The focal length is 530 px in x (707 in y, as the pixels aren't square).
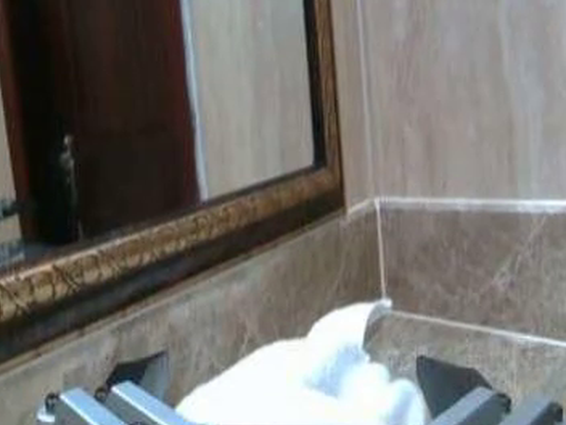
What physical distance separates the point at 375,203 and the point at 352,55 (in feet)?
0.54

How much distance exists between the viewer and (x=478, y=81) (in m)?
0.67

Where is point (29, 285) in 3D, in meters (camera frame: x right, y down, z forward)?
(-0.192, 0.042, 0.388)

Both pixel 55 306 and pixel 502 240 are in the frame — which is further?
pixel 502 240

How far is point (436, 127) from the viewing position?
70.6 cm

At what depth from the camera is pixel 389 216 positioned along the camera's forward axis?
0.74 meters

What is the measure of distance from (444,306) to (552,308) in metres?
0.13

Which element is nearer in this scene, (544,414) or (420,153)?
(544,414)

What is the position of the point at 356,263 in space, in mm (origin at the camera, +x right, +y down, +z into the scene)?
(96, 51, 709)

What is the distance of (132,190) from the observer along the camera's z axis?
1.26 metres

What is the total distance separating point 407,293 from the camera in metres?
0.72

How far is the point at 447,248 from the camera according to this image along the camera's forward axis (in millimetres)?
679

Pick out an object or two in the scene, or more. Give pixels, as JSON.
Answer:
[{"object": "towel", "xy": [301, 377]}]

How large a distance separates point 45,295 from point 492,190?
0.52 m

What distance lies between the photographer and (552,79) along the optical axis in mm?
613

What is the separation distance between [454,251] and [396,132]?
15.3 cm

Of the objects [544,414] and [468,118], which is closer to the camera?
[544,414]

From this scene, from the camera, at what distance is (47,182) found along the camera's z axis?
1.42 metres
